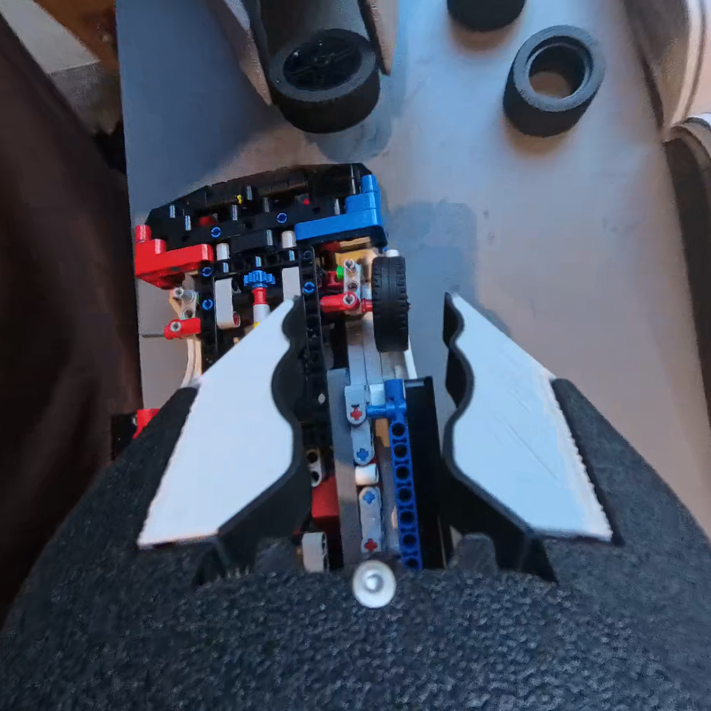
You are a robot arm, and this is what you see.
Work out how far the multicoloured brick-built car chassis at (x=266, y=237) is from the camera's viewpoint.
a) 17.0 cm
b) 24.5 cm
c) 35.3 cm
a

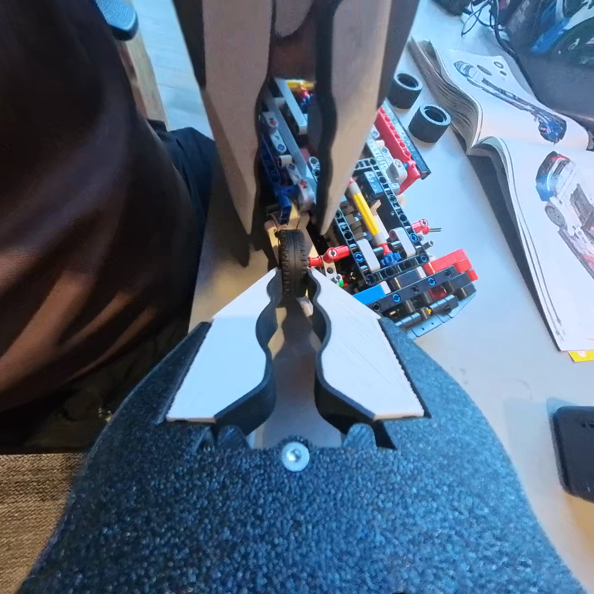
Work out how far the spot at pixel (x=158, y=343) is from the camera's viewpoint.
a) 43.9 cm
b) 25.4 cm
b

